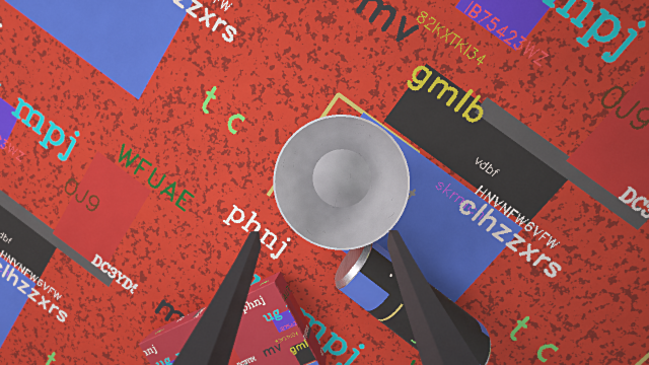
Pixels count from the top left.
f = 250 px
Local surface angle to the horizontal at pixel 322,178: 0 degrees
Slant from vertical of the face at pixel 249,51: 90 degrees
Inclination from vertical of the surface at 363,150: 30 degrees
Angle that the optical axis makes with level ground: 81 degrees
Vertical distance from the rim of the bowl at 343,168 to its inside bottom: 4.6 centimeters
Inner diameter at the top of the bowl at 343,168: 10.4 centimeters
